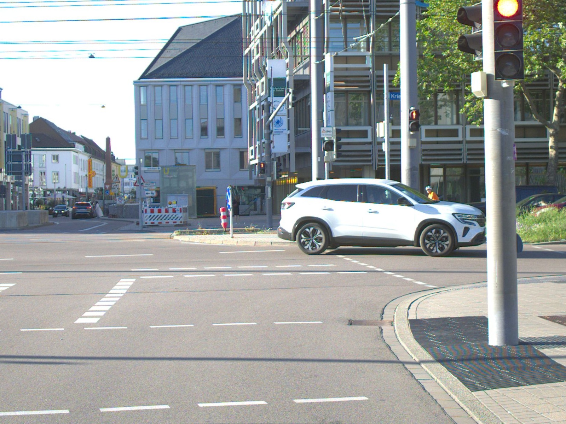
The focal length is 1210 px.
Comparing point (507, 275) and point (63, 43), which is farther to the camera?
point (63, 43)

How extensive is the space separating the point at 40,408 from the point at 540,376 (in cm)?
391

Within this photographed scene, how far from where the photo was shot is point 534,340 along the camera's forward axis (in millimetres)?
11839

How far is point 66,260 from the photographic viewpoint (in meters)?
25.2

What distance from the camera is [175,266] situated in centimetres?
2305

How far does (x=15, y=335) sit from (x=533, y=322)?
18.6 ft

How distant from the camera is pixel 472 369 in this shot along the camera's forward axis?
10.3 m

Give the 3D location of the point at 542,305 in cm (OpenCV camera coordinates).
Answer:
(322, 116, 1515)

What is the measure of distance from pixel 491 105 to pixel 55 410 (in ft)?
186

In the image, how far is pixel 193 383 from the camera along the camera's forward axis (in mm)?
9472

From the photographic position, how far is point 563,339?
38.5 ft

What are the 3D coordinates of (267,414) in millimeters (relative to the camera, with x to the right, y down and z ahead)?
(-105, 1363, 8189)

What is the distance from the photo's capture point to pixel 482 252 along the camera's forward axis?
2676 cm

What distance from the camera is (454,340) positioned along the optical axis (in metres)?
12.1

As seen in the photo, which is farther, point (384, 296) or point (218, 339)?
point (384, 296)

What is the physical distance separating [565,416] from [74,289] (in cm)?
1137

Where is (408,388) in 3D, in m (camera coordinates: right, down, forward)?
(0.95, 1.33, 9.22)

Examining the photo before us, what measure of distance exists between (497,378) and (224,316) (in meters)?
5.40

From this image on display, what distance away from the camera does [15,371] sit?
393 inches

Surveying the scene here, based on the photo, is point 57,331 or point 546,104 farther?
point 546,104

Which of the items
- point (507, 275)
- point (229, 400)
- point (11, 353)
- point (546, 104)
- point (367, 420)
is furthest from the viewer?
point (546, 104)

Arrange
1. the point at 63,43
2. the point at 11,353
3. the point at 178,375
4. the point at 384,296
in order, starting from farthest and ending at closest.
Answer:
1. the point at 63,43
2. the point at 384,296
3. the point at 11,353
4. the point at 178,375

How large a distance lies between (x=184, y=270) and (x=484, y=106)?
5353cm
